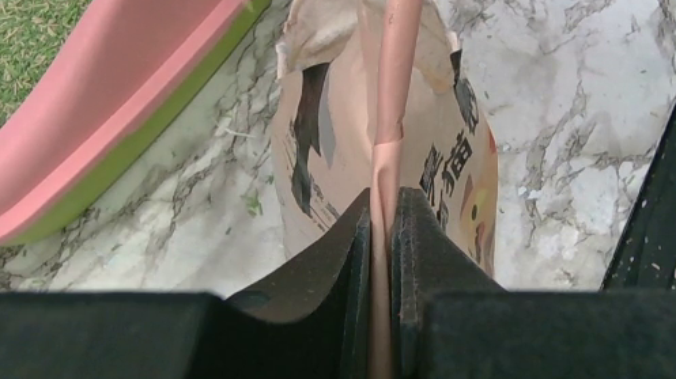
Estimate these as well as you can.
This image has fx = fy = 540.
[request] The marble is on the left or the right of the end effector?
[reply] Right
[request] Guess how far the marble is from the lens. (in centimetres)
[reply] About 49.1 centimetres
